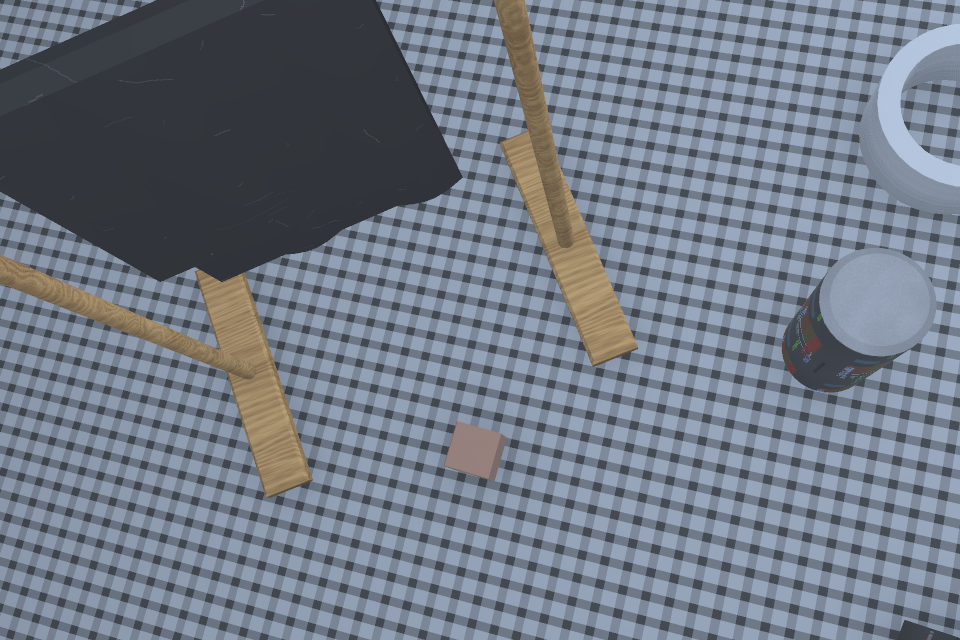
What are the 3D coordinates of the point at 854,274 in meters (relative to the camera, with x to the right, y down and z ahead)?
(0.179, -0.022, 0.466)

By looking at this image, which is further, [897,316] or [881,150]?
[881,150]

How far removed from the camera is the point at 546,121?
432mm

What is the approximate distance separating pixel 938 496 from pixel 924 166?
190 millimetres

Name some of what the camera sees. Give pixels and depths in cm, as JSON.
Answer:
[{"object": "cube", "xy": [475, 451], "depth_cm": 58.3}]

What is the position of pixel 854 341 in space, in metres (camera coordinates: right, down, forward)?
(0.176, 0.010, 0.461)

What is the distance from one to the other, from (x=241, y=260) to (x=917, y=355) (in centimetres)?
39.5

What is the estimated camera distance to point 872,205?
23.83 inches

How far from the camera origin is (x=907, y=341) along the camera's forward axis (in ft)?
1.498

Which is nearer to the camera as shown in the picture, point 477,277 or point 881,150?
point 881,150

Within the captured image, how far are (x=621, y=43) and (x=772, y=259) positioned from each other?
17.7 centimetres

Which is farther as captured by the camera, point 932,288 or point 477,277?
point 477,277

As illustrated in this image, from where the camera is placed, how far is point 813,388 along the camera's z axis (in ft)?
1.901

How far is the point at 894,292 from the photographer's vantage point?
46.1 centimetres

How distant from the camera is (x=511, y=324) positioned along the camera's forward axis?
2.049 feet

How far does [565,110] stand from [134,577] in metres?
0.413

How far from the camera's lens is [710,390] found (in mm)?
597

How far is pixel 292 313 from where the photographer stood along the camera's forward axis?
0.649 meters
